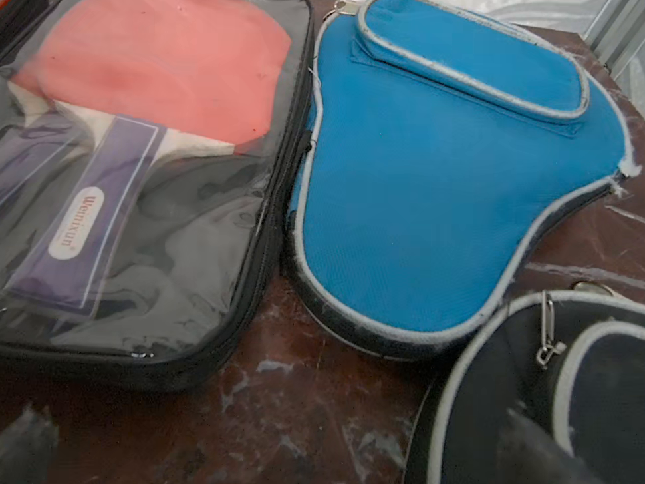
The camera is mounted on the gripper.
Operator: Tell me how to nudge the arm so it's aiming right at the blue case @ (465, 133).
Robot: 10.5 cm to the right, then 0.0 cm up
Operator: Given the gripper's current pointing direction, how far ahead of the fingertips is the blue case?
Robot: 16.5 cm
